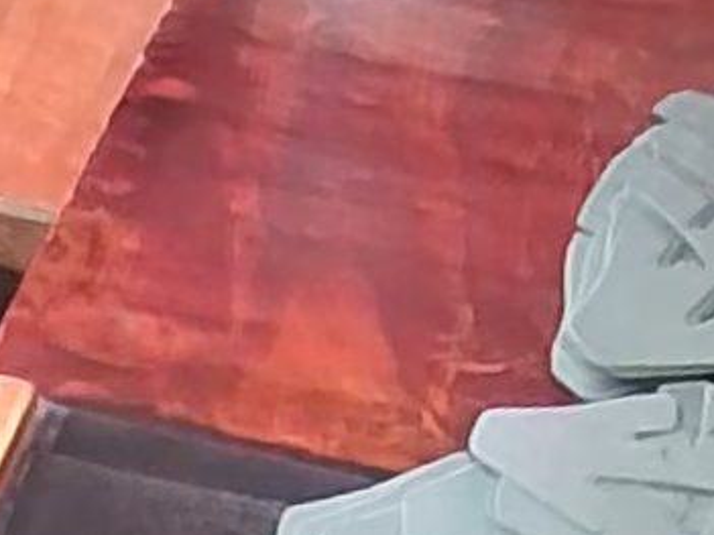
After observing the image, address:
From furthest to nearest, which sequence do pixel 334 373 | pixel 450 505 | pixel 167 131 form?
pixel 167 131 > pixel 334 373 > pixel 450 505

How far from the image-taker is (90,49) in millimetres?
977

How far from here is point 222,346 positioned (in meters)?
0.543

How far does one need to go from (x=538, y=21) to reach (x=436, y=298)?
19.4 cm

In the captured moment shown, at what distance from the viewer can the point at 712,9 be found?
720 mm

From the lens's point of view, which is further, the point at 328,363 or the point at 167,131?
the point at 167,131

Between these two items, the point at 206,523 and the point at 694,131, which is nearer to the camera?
the point at 206,523

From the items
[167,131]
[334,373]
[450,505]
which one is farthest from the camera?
[167,131]

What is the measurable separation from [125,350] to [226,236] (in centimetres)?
6.7

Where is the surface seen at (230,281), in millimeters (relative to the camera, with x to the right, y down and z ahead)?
(-48, 5, 564)

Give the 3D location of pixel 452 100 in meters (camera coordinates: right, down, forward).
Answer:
(0.042, -0.074, 0.652)

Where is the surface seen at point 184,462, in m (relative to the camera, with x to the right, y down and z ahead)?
(-0.059, 0.066, 0.499)

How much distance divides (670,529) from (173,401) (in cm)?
17.8

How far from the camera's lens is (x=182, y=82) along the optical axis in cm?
64.8

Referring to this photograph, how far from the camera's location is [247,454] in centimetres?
50.5

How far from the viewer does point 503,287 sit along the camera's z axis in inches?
22.59

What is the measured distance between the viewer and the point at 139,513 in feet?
1.581

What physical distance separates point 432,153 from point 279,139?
0.214 ft

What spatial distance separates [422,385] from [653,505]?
4.05 inches

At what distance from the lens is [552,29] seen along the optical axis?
0.695m

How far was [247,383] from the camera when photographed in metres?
0.532

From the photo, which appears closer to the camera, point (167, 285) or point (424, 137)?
point (167, 285)

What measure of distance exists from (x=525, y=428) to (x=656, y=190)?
5.79 inches
